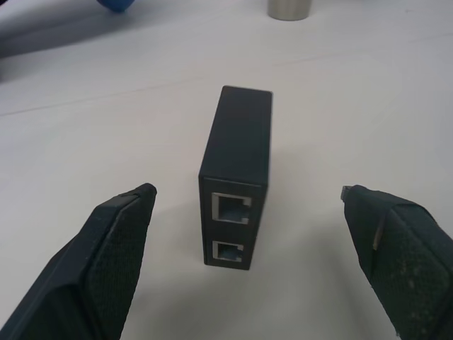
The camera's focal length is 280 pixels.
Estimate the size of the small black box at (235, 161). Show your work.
True size ~ 7.3 cm
Opposite edges: (222, 266), (245, 89)
Size in pixels = sqrt((245 - 222)**2 + (266 - 89)**2) = 178 px
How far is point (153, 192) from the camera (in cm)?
10.3
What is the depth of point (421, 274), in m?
0.060
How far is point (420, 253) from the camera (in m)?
0.060
